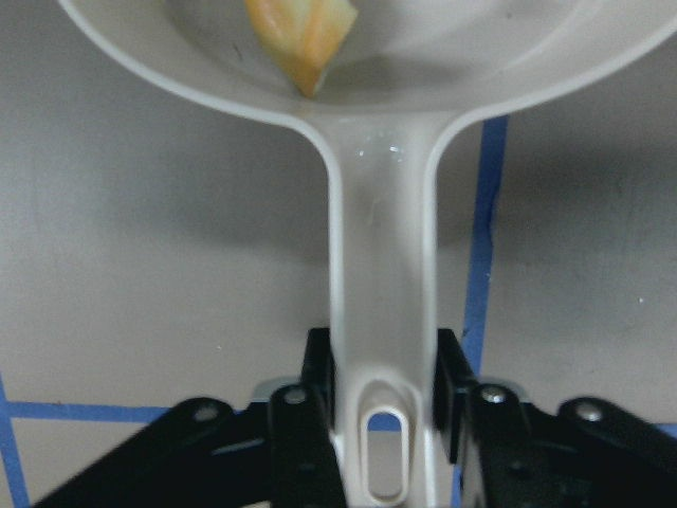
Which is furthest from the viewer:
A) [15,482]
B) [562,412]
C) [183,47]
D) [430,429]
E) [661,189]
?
[15,482]

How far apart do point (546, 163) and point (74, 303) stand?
8.73 inches

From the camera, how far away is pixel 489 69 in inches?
7.02

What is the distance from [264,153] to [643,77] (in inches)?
6.26

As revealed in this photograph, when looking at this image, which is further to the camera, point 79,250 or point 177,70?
point 79,250

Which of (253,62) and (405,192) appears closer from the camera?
(405,192)

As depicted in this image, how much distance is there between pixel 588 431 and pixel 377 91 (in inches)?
5.26

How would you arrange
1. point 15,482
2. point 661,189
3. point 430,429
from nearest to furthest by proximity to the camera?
point 430,429
point 661,189
point 15,482

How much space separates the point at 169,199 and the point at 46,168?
5.6cm

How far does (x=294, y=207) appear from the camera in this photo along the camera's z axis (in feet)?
0.704

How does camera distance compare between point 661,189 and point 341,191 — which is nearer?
point 341,191

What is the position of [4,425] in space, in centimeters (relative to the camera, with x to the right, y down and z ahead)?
(-16.9, 8.7, 24.3)

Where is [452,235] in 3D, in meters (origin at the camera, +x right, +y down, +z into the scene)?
(0.048, -0.008, 0.216)

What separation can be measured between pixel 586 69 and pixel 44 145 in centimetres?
21.4

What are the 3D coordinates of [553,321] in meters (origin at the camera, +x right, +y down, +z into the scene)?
(0.096, 0.031, 0.222)

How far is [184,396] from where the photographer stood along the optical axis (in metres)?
0.235

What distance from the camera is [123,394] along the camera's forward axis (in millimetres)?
237

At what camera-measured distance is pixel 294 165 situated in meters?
0.211

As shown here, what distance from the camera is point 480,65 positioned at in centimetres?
17.9

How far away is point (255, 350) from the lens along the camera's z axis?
229mm

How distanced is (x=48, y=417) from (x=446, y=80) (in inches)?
9.52

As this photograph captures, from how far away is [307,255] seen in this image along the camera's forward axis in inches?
8.61

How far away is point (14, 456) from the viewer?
0.247 metres
